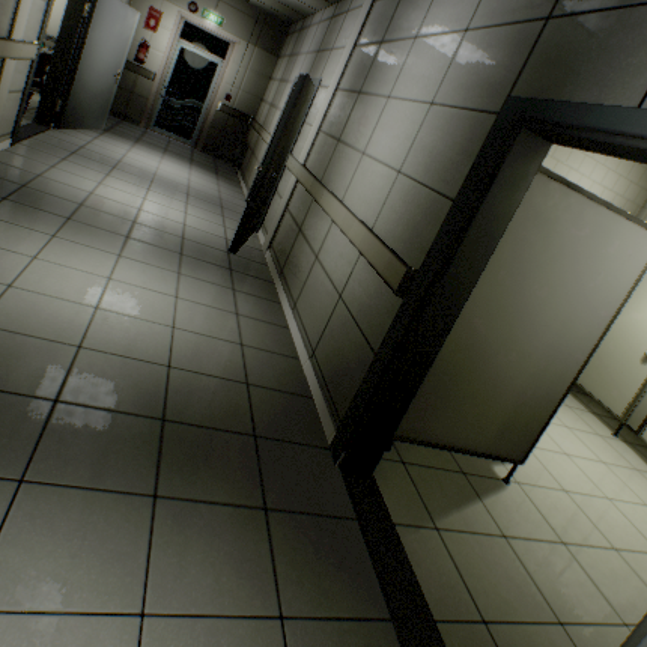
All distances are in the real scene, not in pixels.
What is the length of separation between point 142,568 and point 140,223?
153 inches

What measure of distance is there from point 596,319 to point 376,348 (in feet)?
4.70

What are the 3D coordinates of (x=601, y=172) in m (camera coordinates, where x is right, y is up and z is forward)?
(3.95, 2.16, 6.40)

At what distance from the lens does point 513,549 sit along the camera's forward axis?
2875 mm

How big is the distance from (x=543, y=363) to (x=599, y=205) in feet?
3.40

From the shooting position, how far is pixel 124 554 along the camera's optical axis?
1.92m

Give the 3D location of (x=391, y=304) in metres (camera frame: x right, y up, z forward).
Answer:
(0.41, 0.13, 2.80)

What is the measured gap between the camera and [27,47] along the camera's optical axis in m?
4.69

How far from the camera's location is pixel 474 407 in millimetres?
3068

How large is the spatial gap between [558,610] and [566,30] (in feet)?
9.35

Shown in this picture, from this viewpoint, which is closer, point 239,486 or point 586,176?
point 239,486

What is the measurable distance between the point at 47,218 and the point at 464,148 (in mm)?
3546

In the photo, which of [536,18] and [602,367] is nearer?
[536,18]

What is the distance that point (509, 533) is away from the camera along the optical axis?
299cm

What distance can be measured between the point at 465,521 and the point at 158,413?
1844 millimetres

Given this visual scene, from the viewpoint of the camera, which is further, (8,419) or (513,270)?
(513,270)

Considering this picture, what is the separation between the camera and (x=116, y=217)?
4.89m

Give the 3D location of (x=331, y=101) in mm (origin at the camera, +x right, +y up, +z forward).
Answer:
(100, 2507, 5139)

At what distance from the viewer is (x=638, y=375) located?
5.21 m

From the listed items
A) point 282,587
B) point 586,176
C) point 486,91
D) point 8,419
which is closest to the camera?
point 282,587

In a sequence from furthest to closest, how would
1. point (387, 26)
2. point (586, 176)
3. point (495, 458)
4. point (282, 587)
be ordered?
point (586, 176) > point (387, 26) > point (495, 458) > point (282, 587)

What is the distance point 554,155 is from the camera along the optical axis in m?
6.12

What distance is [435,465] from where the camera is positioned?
10.9 ft
